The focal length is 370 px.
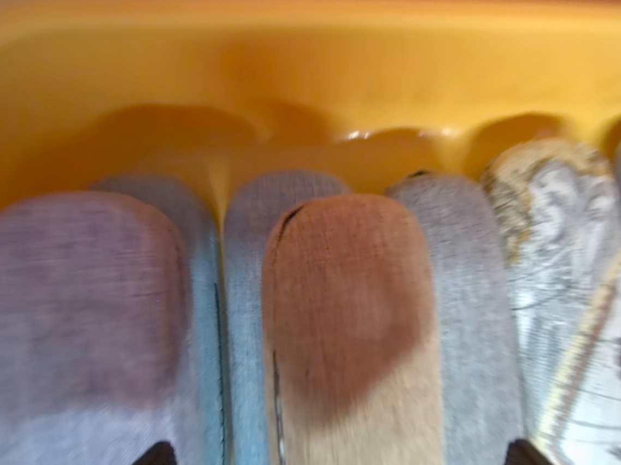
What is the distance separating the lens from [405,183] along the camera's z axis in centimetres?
16.0

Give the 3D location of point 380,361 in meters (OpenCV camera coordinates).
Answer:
(0.022, 0.038, 0.110)

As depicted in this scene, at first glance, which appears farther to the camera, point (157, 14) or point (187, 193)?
point (187, 193)

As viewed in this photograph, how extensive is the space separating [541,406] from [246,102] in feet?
0.57

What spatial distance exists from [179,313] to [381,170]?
0.367 ft

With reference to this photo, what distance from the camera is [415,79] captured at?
0.464 ft

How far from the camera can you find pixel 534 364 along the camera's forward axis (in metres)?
0.15

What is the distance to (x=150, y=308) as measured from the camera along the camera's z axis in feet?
0.37

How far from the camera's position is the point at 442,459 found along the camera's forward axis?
117 millimetres

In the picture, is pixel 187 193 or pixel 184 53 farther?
pixel 187 193

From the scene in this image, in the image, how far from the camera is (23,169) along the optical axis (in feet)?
0.44

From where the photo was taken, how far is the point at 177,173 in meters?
0.17

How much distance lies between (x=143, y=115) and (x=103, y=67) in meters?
0.03

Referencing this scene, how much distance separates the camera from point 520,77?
0.14 metres

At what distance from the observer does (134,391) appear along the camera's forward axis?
0.11 m

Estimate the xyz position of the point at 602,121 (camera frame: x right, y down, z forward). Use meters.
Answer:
(0.151, -0.053, 0.182)

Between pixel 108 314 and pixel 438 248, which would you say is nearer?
pixel 108 314

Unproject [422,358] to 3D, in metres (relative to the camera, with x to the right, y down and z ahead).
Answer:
(0.037, 0.039, 0.115)

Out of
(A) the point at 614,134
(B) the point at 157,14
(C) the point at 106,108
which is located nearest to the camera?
(B) the point at 157,14

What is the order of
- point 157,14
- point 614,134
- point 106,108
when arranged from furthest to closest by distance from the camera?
point 614,134
point 106,108
point 157,14

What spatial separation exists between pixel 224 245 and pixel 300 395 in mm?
69

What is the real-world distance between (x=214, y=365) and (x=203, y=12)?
0.11 m
